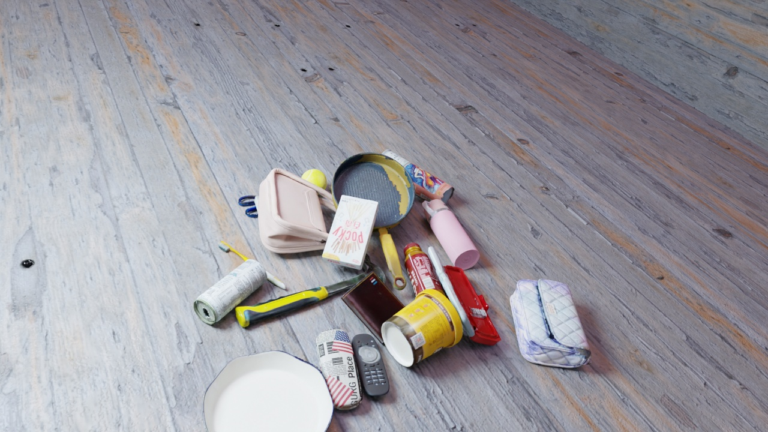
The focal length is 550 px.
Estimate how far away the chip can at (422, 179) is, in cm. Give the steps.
Opposite edges: (382, 153), (452, 194)
Actual span parallel to the image plane ~ 21.8 cm
Apparent span = sqrt((452 - 382)**2 + (194 - 153)**2) = 81 px
Depth = focal length * actual span / apparent span = 550 * 21.8 / 81 = 148.0 cm
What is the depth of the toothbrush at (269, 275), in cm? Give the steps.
Opposite edges: (218, 243), (286, 288)
Actual span parallel to the image plane ~ 16.9 cm
Apparent span = sqrt((286 - 218)**2 + (288 - 243)**2) = 82 px
Depth = focal length * actual span / apparent span = 550 * 16.9 / 82 = 113.4 cm
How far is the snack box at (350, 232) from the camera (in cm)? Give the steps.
Opposite edges: (359, 198), (342, 266)
Actual span parallel to the image plane ~ 15.1 cm
Apparent span = sqrt((359 - 342)**2 + (266 - 198)**2) = 70 px
Depth = focal length * actual span / apparent span = 550 * 15.1 / 70 = 118.6 cm
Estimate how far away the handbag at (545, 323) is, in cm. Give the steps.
Opposite edges: (549, 279), (549, 366)
Actual span parallel to the image plane ~ 18.1 cm
Apparent span = 366 - 279 = 87 px
Depth = focal length * actual span / apparent span = 550 * 18.1 / 87 = 114.4 cm
